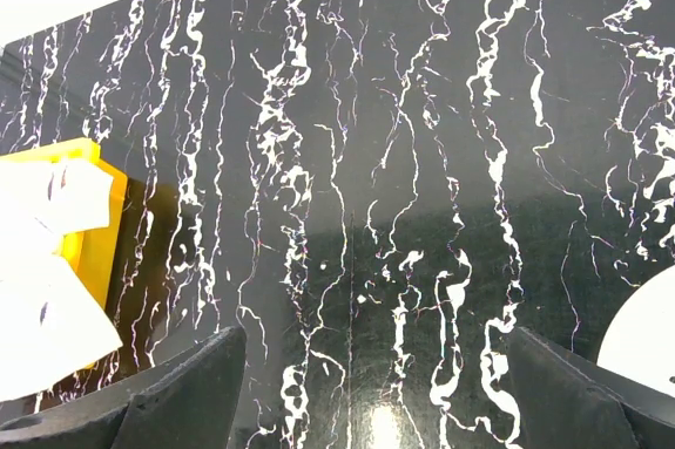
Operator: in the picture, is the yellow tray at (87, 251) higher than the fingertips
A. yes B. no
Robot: A
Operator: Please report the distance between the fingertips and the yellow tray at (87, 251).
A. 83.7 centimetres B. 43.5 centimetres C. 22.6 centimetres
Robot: B
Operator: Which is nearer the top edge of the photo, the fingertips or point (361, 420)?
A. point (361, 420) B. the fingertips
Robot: B
